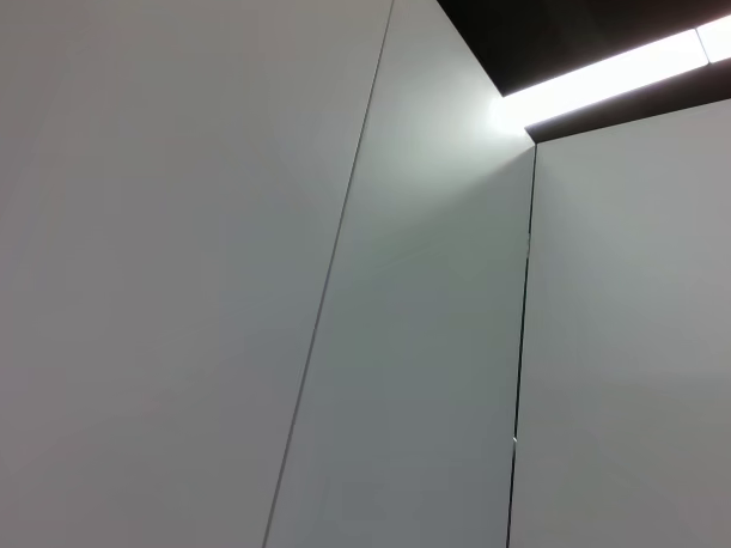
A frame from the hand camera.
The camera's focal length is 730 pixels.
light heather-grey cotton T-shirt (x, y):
not in this picture
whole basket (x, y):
no whole basket in view
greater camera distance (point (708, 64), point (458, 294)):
point (708, 64)
